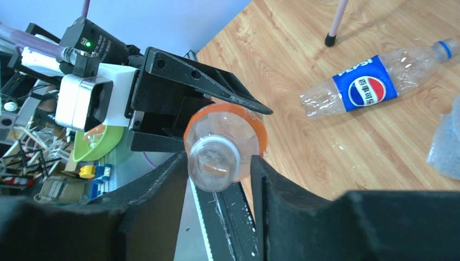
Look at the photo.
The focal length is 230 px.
**Question:** Along the approach direction, how far must the gripper still advance to reach the label at column 363, row 81?
**Answer:** 220 millimeters.

**Question:** Relative to the gripper, how far over to the left or right is the Pepsi bottle?
**Answer:** 250 millimeters right.

**Question:** Which side of the fingers is the label at column 363, row 81 on, and how far over?
**Answer:** 226 millimeters right.

**Question:** How far does the hand need to go straight ahead to be even with the Pepsi bottle?
**Answer:** 217 millimeters.

